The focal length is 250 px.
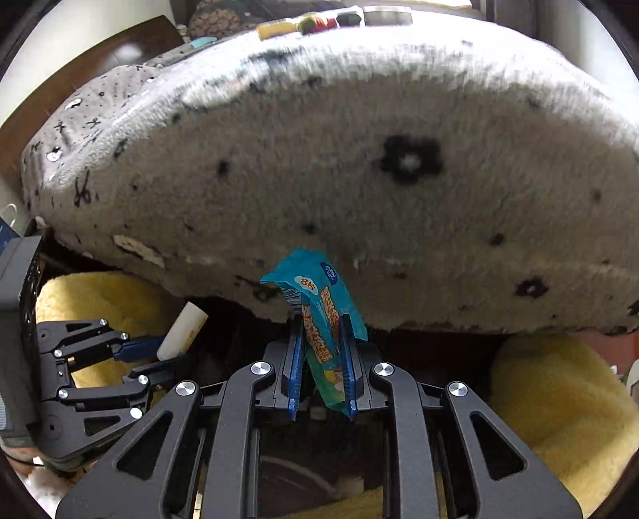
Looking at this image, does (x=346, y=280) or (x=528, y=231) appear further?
(x=346, y=280)

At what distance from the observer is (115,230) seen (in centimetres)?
20.8

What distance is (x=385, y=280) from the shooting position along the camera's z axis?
0.521ft

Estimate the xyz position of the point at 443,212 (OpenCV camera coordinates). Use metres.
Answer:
(0.060, -0.024, 0.106)

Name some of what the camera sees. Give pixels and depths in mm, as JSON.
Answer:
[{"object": "blue snack wrapper", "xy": [323, 315], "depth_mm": 108}]

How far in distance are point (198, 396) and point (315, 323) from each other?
6.0 cm

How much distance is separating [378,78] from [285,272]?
0.10 metres

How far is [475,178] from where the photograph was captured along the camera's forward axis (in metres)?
0.09

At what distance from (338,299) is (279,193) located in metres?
0.06

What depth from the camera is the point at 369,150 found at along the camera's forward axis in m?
0.10

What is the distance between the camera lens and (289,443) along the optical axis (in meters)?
0.37

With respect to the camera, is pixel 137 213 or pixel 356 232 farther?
pixel 137 213

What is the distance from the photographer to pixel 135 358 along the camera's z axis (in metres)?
0.14

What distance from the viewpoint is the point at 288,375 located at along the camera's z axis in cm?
7.7

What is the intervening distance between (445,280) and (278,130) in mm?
130

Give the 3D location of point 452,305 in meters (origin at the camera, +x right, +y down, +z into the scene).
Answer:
(0.101, 0.032, 0.164)

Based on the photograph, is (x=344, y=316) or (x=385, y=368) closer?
(x=385, y=368)

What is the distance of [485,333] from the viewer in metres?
0.19
